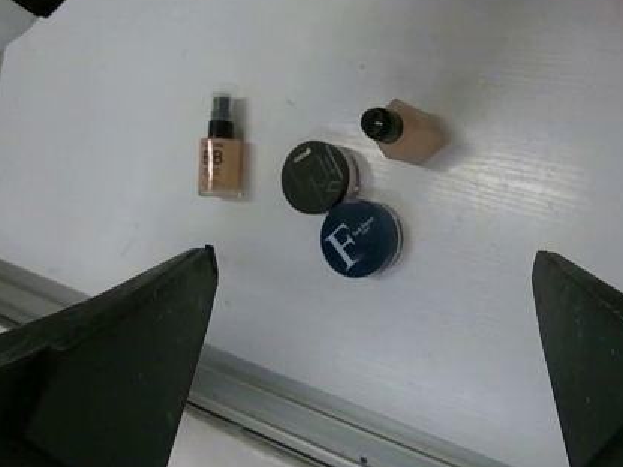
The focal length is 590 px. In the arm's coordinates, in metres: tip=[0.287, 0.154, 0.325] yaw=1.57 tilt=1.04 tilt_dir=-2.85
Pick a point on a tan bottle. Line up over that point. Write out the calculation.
Tan bottle: at (408, 133)
Spot straight below the gripper: (571, 256)
Error right in the picture ≈ -0.099 m
Error up in the picture ≈ 0.085 m
Picture right, in the arm's axes = (cos(yaw), sin(yaw)) = (cos(1.57), sin(1.57)) = (0.001, 1.000)
Picture up, in the arm's axes = (-sin(yaw), cos(yaw)) = (-1.000, 0.001)
Move = error right × picture right + error up × picture up = -0.099 × (0.001, 1.000) + 0.085 × (-1.000, 0.001) = (-0.085, -0.099) m
Goal = tip + move = (0.287, 0.154) + (-0.085, -0.099) = (0.202, 0.055) m
Distance to move = √((-0.085)² + (-0.099)²) = 0.130 m
Lined up to begin with (within 0.02 m)? 0.130 ≥ 0.02, so no
